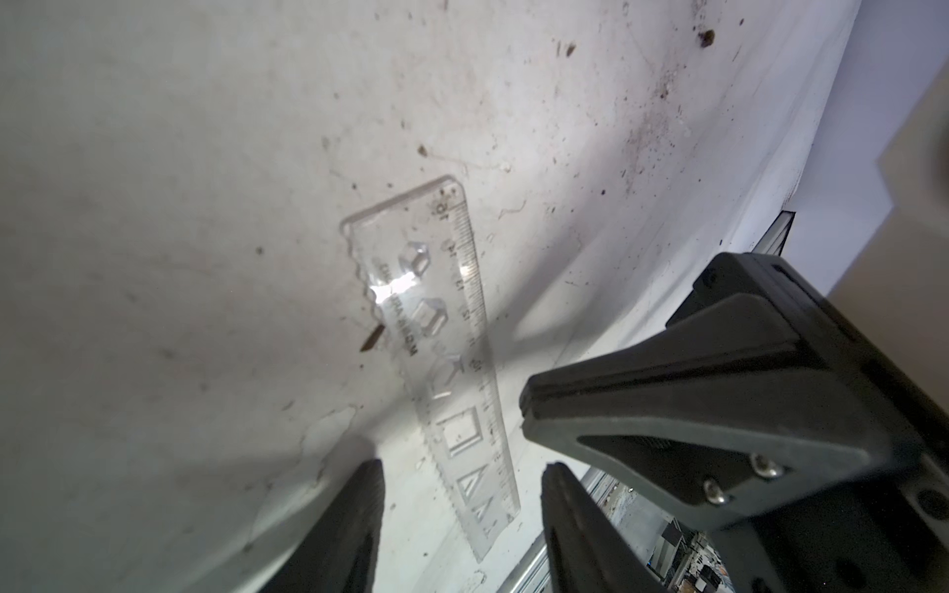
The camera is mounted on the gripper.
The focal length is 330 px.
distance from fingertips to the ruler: 2.6 in
